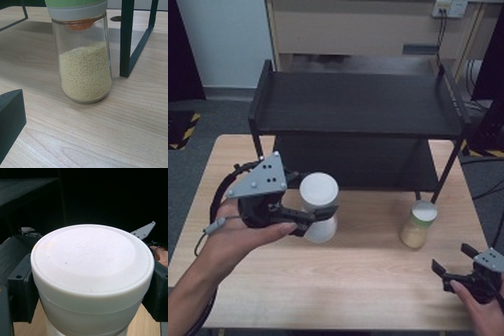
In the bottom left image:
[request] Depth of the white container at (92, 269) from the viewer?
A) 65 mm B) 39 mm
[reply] A
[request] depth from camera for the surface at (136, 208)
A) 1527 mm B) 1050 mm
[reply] B
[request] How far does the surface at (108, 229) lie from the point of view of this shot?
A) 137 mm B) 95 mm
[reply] B
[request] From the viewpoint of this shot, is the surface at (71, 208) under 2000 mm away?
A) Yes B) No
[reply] A
